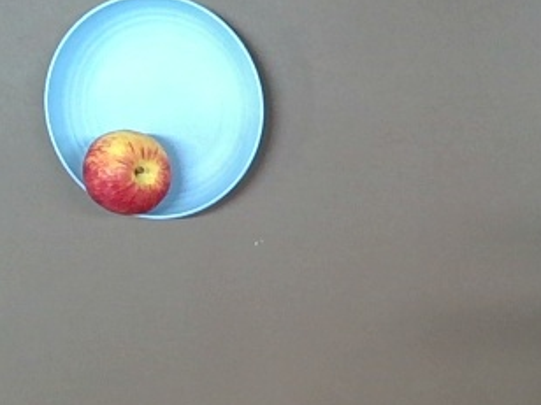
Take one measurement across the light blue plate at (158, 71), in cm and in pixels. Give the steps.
Actual size ≈ 20.0 cm
Opposite edges: (55, 54), (256, 151)
Apparent size = √((256 − 55)² + (151 − 54)²) = 223 px
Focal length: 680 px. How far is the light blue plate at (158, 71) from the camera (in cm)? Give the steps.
Depth = focal length × actual size ÷ apparent size = 680 × 20.0 ÷ 223 = 61.0 cm
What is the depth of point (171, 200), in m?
0.63
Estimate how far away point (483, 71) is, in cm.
61.8
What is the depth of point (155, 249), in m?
0.66
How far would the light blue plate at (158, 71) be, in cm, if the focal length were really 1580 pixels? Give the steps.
Depth = focal length × actual size ÷ apparent size = 1580 × 20.0 ÷ 223 = 141.7 cm
